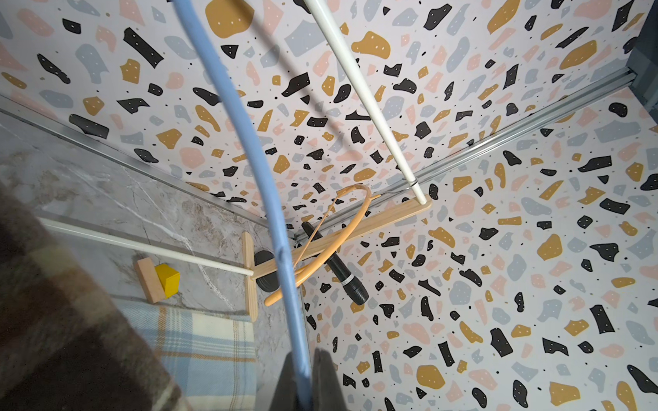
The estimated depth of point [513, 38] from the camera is 51.8 cm.
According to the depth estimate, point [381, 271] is 79.2 cm from the camera.
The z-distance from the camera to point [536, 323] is 61.2 cm.
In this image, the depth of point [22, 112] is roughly 36.2 cm.
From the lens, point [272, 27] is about 38.8 cm away.
